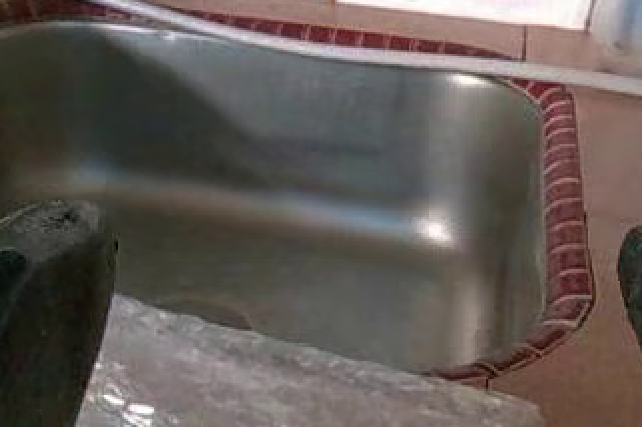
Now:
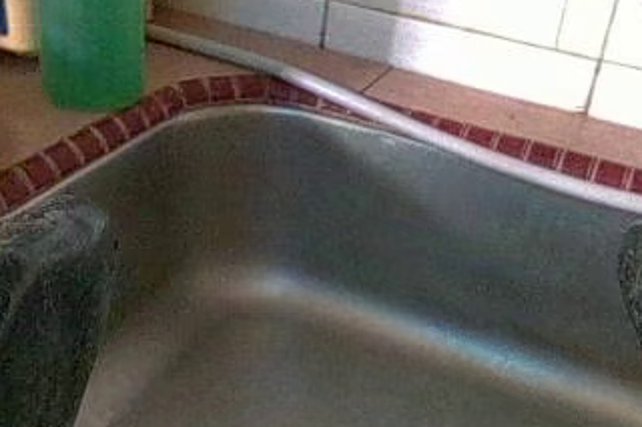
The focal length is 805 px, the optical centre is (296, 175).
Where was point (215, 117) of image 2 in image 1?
[17, 34]
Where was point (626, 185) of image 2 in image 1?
[358, 43]
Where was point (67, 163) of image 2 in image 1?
out of view
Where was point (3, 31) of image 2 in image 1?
out of view
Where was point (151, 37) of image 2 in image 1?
out of view
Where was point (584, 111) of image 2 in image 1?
out of view
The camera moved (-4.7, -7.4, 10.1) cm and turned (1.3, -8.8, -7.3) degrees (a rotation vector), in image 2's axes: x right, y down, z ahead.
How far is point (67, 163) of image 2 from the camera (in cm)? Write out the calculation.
Match in image 1: out of view, so can't triangulate
Depth by eye ≈ 42.7 cm
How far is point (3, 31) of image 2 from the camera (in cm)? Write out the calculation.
Match in image 1: out of view, so can't triangulate
Depth by eye ≈ 47.8 cm
